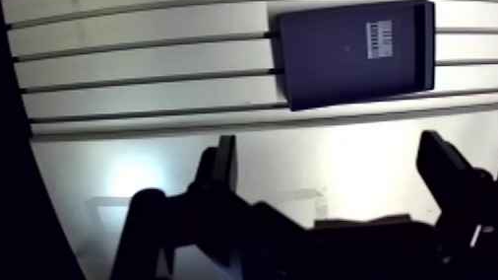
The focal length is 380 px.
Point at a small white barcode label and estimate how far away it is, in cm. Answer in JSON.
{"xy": [380, 38], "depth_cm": 48.8}
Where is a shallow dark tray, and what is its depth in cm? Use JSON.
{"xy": [320, 57], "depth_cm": 49.3}
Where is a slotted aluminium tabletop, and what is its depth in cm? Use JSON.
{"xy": [143, 28], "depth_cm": 47.0}
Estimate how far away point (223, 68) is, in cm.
49.8
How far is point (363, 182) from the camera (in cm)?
57.5
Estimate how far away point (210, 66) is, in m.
0.50
